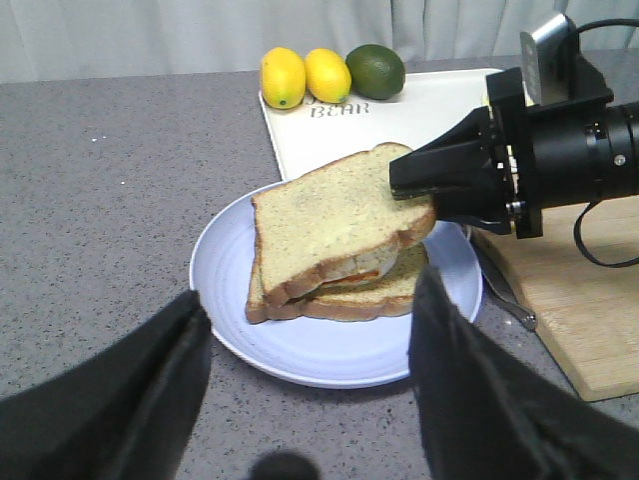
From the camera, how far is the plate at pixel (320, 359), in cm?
Estimated at 34.5 centimetres.
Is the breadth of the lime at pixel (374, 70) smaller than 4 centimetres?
nope
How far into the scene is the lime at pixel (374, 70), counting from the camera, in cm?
I'd estimate 63.4 centimetres.
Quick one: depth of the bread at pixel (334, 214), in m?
0.358 metres.
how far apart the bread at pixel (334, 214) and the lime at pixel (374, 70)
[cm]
It comes to 33.9 centimetres.
